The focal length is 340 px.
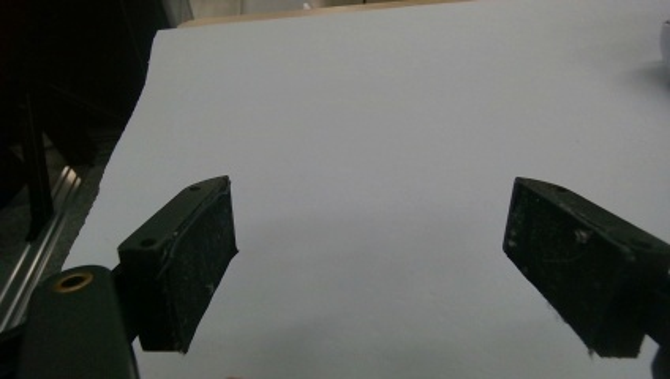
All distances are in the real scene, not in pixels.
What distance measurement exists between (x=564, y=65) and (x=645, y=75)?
0.056 m

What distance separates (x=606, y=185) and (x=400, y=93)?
142 mm

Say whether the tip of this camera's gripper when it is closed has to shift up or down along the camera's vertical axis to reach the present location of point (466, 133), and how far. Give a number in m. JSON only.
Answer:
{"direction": "up", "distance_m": 0.039}

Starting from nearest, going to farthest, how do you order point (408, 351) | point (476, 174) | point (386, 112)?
point (408, 351)
point (476, 174)
point (386, 112)

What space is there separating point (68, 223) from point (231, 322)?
0.954 metres

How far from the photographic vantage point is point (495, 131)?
0.730 ft

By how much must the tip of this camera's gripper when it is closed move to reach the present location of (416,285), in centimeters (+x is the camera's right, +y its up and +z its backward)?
(2.5, -4.0, -3.8)

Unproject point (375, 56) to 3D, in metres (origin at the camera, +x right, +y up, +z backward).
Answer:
(0.036, 0.120, -0.307)

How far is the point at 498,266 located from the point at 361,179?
8.3 centimetres

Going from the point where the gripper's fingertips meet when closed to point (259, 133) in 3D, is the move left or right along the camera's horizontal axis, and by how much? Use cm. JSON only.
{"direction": "left", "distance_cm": 6.1}

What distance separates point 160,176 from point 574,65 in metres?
0.325

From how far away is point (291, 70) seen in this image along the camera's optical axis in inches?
11.61

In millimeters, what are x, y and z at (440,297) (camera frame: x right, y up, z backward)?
(44, -46, -144)

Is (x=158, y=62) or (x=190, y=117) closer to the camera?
(x=190, y=117)

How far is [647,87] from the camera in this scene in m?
0.251

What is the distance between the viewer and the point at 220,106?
0.852 ft

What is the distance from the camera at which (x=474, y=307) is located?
0.461 ft

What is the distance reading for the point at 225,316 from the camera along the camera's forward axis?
14.3cm

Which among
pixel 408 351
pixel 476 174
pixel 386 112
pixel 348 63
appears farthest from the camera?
pixel 348 63

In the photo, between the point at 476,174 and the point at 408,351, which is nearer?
the point at 408,351

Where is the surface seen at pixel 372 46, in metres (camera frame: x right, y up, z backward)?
(0.035, 0.135, -0.321)

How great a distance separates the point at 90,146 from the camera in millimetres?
1072

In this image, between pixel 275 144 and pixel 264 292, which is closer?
pixel 264 292

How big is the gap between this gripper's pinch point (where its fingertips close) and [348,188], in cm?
8.1

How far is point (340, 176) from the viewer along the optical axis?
0.657ft

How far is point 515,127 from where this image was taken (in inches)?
8.86

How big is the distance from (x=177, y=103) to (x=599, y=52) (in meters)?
0.356
